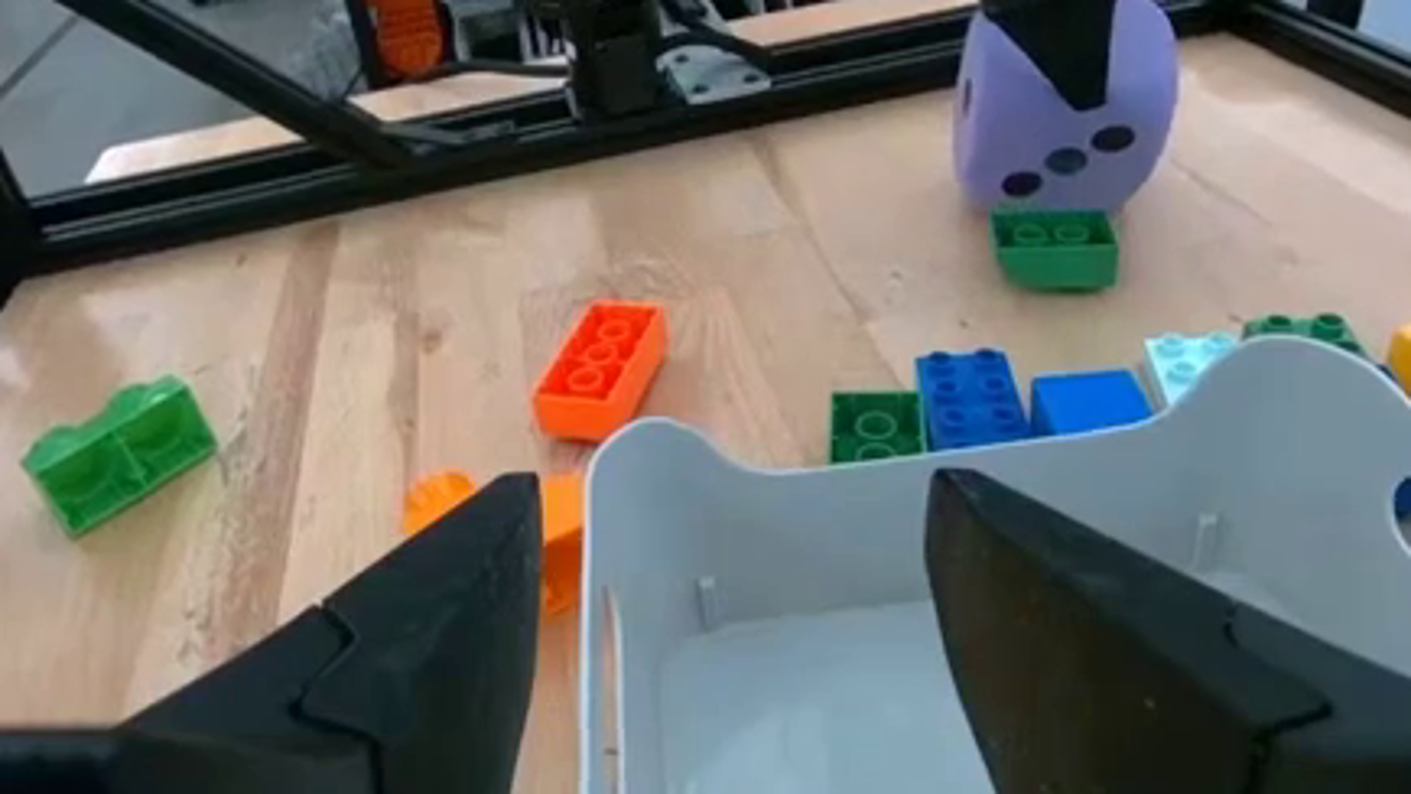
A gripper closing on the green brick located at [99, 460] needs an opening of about 0.035 metres.
